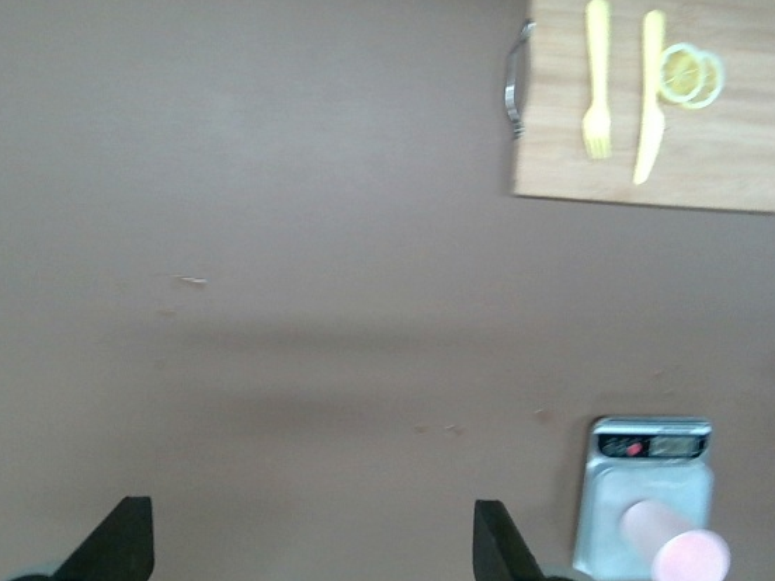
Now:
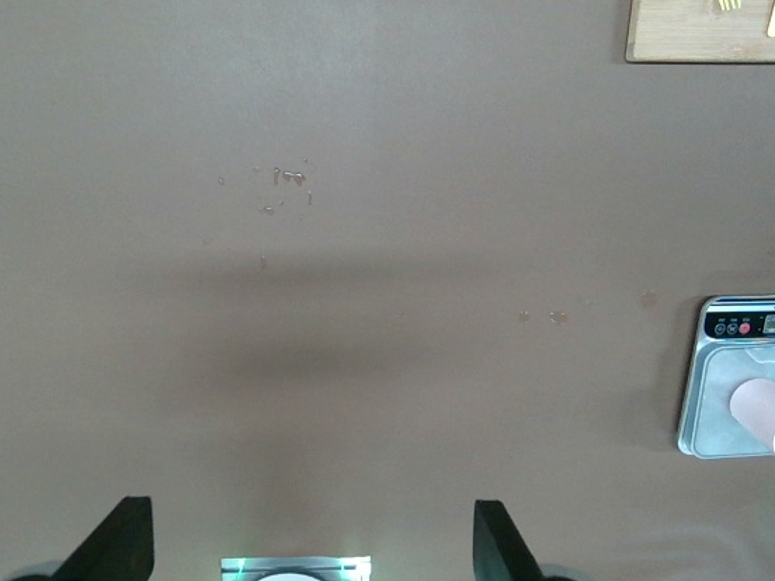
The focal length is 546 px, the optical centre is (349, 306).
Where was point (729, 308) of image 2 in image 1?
[617, 429]
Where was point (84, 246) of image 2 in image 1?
out of view
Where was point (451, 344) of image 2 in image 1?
[347, 454]
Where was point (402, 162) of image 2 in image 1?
[301, 275]
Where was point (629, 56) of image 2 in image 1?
[514, 191]
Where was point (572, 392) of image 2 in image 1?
[469, 506]
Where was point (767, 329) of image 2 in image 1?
[654, 451]
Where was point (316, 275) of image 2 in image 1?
[213, 380]
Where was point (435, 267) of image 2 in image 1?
[332, 377]
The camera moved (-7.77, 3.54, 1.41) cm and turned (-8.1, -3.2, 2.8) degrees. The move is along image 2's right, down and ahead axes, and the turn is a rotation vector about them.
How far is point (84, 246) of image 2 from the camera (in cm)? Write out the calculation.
In image 1: out of view, so can't triangulate
Depth by eye ~ 57.1 cm
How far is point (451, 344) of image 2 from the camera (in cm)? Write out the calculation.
In image 1: (347, 454)
Lens distortion: small
Without the rotation = (347, 454) rotated by (8.1, 3.2, -2.8) degrees = (382, 373)
Disparity in x = 382 - 451 = -69 px
Pixels from centre = 382 - 349 = 33 px
Depth = (focal length * move right - pixels from centre * move ahead) / disparity = (546 * (-7.77) - 33 * 1.41) / (-69) = (-4242.42 - 46.53) / (-69) = -4288.95 / (-69) = 62.2 cm
